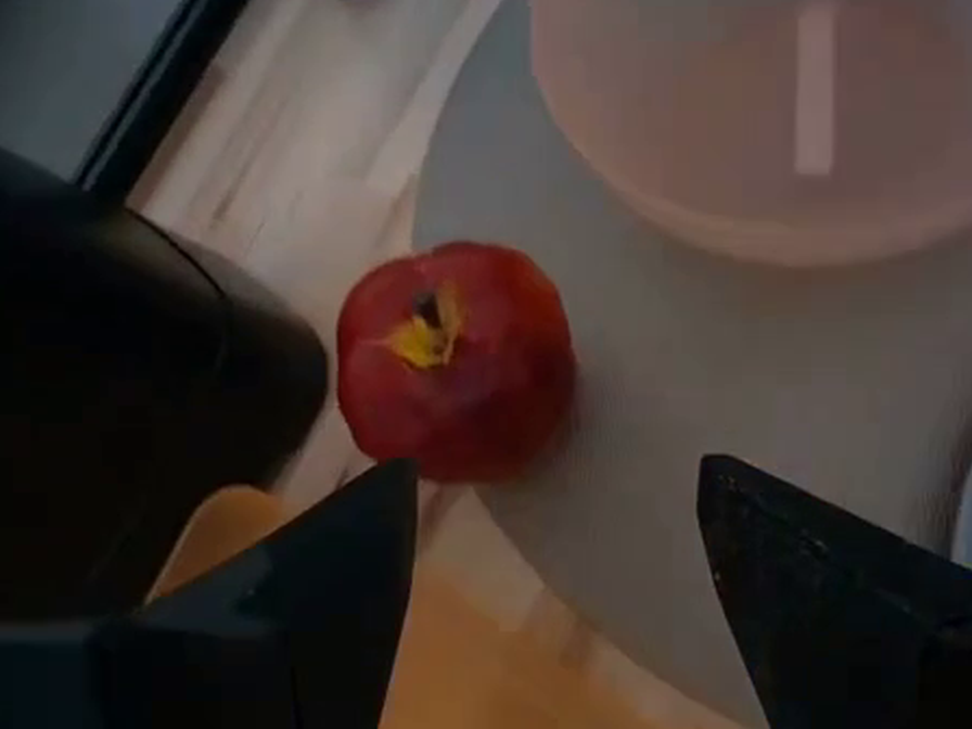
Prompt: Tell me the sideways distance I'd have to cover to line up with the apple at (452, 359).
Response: left by 1.0 inches

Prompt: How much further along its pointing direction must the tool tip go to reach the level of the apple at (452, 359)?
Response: roughly 3.3 inches

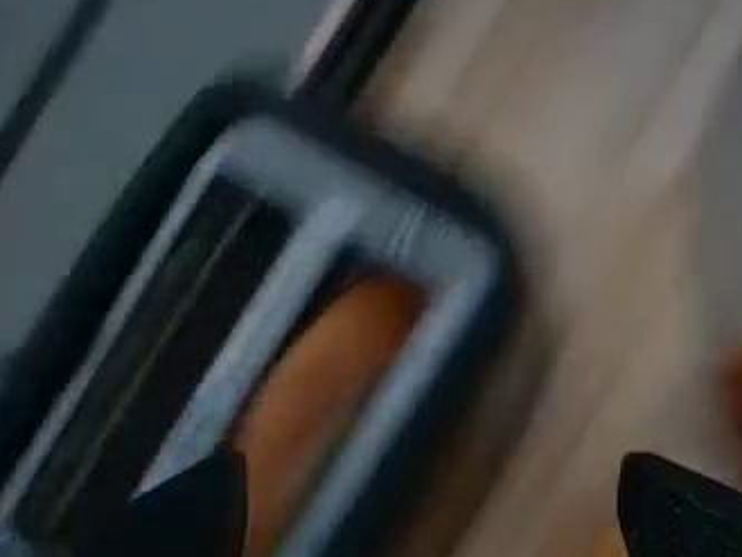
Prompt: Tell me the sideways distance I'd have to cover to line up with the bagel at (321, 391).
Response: left by 1.0 inches

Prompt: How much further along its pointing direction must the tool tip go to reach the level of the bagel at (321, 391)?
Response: roughly 2.9 inches

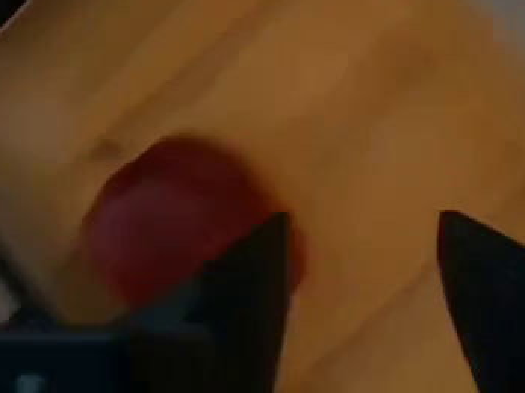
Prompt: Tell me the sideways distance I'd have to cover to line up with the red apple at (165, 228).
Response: left by 2.8 inches

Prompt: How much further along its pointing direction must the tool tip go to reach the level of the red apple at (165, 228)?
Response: roughly 2.6 inches

